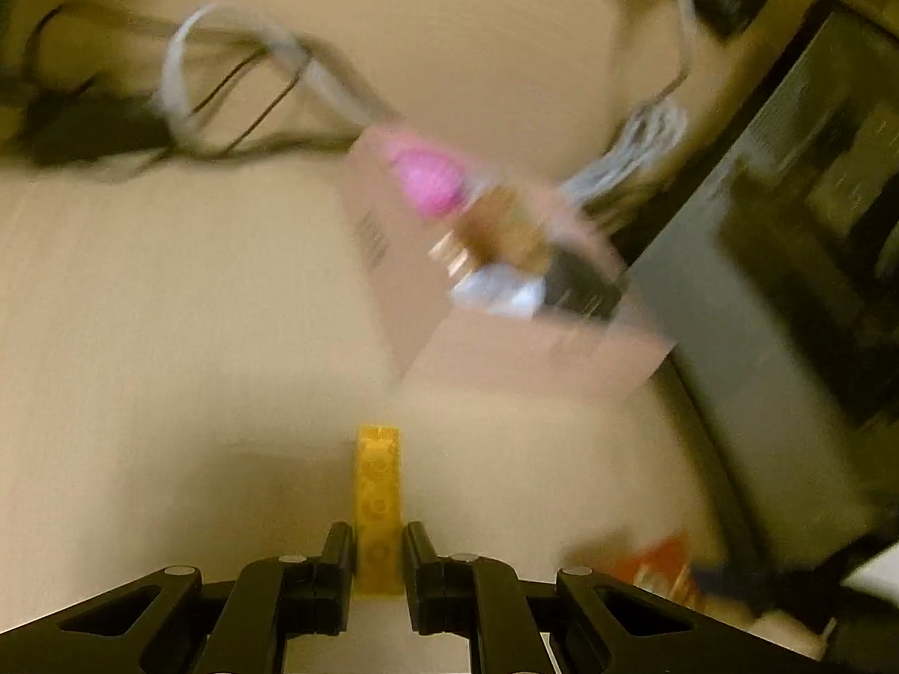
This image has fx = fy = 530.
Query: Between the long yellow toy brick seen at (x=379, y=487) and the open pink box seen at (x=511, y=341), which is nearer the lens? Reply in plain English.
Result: In this photo, of the open pink box seen at (x=511, y=341) and the long yellow toy brick seen at (x=379, y=487), the one closer to the camera is the long yellow toy brick.
